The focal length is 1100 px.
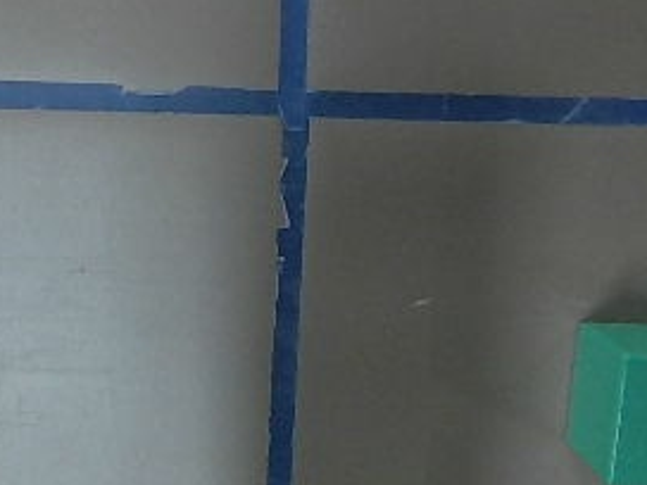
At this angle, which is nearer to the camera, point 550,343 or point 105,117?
point 105,117

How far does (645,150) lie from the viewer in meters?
0.426

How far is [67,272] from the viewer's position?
411 millimetres

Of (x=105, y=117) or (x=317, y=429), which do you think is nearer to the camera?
(x=105, y=117)

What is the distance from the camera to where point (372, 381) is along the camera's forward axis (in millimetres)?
430

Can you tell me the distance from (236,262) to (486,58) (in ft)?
0.386

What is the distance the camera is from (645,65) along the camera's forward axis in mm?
420

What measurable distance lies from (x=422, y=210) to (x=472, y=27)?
0.068m

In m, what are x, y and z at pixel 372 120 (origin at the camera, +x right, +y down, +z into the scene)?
(0.017, -0.045, 0.414)

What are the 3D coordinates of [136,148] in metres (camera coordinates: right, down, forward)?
(-0.069, -0.035, 0.407)

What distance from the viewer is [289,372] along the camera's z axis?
16.78 inches

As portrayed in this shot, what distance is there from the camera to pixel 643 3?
16.40 inches

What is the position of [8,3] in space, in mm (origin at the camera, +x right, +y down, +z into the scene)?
(-113, -86, 394)

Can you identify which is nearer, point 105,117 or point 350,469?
point 105,117

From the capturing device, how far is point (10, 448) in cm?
42.0

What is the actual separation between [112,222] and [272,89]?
77 millimetres

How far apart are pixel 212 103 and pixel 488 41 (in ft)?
0.336

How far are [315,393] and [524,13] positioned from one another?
16.0 cm

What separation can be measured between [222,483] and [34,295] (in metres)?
0.105

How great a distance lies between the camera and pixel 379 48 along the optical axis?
40.9 cm

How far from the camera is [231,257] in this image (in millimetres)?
417
